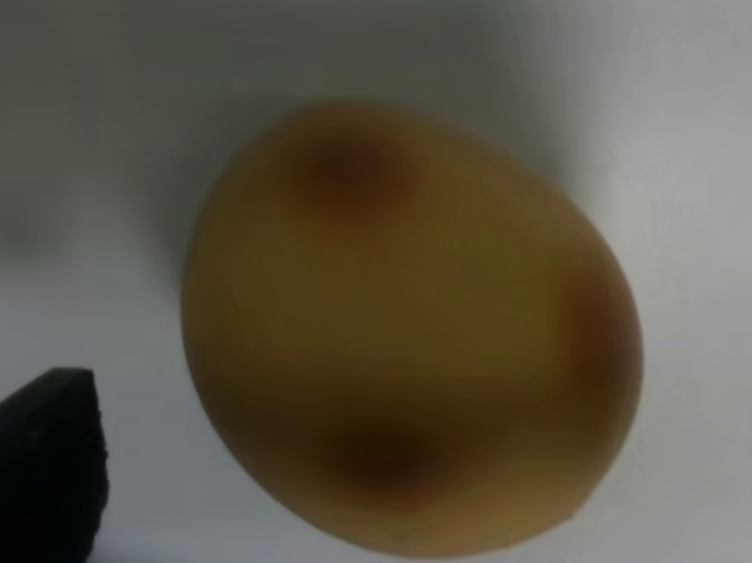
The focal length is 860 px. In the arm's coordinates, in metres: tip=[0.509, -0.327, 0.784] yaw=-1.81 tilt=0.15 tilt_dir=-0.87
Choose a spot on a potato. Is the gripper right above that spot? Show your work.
Potato: at (411, 333)
Going straight down, the gripper lands at: (447, 445)
Gap right in the picture ≈ -0.005 m
Gap up in the picture ≈ 0.015 m
Picture right, in the arm's axes = (cos(yaw), sin(yaw)) = (cos(-1.81), sin(-1.81)) = (-0.237, -0.972)
Picture up, in the arm's axes = (-sin(yaw), cos(yaw)) = (0.972, -0.237)
Move = gap right × picture right + gap up × picture up = -0.005 × (-0.237, -0.972) + 0.015 × (0.972, -0.237) = (0.016, 0.001) m
Goal = tip + move = (0.509, -0.327) + (0.016, 0.001) = (0.525, -0.326) m
Length of the move = √(0.016² + 0.001²) = 0.016 m
Lined up (within 0.02 m)? 0.016 < 0.02, so yes
